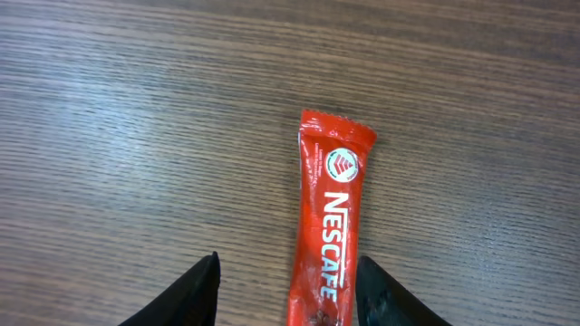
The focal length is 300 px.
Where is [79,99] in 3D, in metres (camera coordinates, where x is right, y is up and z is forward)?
(-0.104, 0.032, 0.146)

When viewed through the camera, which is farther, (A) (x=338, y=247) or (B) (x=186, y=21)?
(B) (x=186, y=21)

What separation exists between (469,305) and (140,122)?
180 mm

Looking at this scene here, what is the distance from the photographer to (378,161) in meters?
0.139

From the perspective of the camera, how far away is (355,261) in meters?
0.126

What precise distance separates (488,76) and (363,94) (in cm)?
6.0

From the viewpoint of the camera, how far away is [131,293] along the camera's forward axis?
0.141 metres

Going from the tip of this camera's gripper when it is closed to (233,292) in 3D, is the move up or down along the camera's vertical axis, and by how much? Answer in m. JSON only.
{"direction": "down", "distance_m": 0.028}

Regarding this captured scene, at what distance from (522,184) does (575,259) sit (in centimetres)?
4.1

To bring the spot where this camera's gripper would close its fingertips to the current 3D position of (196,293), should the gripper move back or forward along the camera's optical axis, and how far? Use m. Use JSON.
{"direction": "back", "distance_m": 0.022}

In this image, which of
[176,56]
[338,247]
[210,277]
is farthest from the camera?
[176,56]

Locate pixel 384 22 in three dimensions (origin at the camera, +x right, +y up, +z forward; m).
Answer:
(0.047, 0.068, 0.141)

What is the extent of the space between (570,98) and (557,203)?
0.163 feet

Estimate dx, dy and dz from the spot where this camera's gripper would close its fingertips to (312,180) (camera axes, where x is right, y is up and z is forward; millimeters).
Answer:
(11, 27, 31)

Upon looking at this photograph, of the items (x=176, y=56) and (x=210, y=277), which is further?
(x=176, y=56)

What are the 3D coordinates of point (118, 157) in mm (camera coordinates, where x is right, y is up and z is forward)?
(-83, 2, 144)

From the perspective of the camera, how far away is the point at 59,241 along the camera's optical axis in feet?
0.470

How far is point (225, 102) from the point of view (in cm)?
14.3

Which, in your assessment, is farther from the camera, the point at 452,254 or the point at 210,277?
the point at 452,254

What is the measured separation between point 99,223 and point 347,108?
0.437 ft

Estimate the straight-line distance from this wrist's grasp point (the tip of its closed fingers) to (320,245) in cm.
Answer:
3.3

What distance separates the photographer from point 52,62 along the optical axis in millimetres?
147

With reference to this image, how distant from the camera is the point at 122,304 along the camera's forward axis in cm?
14.1

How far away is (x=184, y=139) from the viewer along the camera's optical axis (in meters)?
0.143

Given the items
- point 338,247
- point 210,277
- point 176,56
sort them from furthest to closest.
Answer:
1. point 176,56
2. point 338,247
3. point 210,277

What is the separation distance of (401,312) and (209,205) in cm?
10.2

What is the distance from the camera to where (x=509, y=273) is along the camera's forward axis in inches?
5.32
